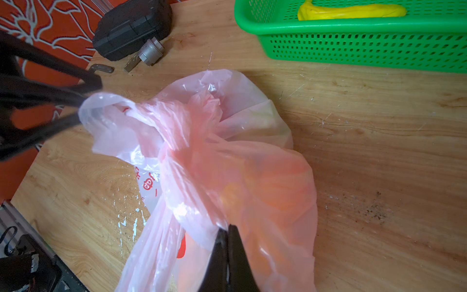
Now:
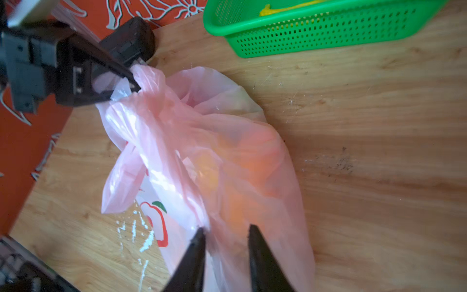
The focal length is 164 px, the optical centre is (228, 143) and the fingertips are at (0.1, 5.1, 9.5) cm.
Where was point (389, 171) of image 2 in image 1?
[429, 233]
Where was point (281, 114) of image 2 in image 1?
[309, 135]
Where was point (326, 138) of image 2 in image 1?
[358, 176]
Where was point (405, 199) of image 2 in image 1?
[444, 270]
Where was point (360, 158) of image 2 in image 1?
[396, 209]
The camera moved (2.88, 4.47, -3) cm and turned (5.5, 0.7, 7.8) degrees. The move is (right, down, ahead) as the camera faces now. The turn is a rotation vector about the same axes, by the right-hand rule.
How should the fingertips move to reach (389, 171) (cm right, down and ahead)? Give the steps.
Same point in image 1: (429, 233)
Lens distortion: small
Corrected for the turn = (429, 233) rotated by (-5.5, -0.7, -7.8) degrees = (446, 223)
Parallax in x = 446 - 389 = 57 px
Pixels from centre = 446 - 228 = 218 px
Depth = (focal length · move right - pixels from centre · move ahead) / parallax = (164 · 2.88 - 218 · (-3)) / 57 = (472.32 - (-654)) / 57 = 1126.32 / 57 = 19.8 cm
Right of the camera ≈ 19.5 cm
Down from the camera ≈ 3.2 cm
From the fingertips = (right, down, depth) - fingertips = (19.5, 3.2, 19.8) - (0.1, 5.1, 9.5) = (19.4, -1.9, 10.3) cm
Between the fingers? no
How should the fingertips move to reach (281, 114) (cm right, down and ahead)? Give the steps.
Same point in image 1: (309, 135)
Lens distortion: small
Corrected for the turn = (309, 135) rotated by (-5.5, -0.7, -7.8) degrees = (306, 140)
Parallax in y = 140 - 114 = 26 px
Pixels from centre = 140 - 143 = -3 px
Depth = (focal length · move down - pixels from centre · move ahead) / parallax = (164 · 4.47 - (-3) · (-3)) / 26 = (733.08 - 9) / 26 = 724.08 / 26 = 27.8 cm
Right of the camera ≈ 8.9 cm
Down from the camera ≈ -4.6 cm
From the fingertips = (right, down, depth) - fingertips = (8.9, -4.6, 27.8) - (0.1, 5.1, 9.5) = (8.8, -9.7, 18.3) cm
Between the fingers? no
